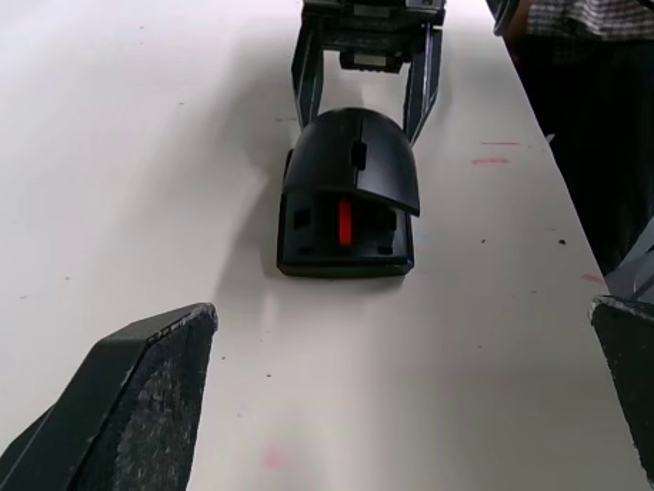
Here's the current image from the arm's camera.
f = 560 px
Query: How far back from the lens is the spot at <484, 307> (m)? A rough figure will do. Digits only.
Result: 0.22
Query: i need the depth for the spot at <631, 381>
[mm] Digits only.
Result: 87
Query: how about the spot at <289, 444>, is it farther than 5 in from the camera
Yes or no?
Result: yes
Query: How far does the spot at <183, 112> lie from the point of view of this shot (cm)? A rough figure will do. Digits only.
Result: 35
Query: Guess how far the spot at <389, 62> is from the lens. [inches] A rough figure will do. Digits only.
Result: 13
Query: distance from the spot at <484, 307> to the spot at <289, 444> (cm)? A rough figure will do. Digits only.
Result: 9
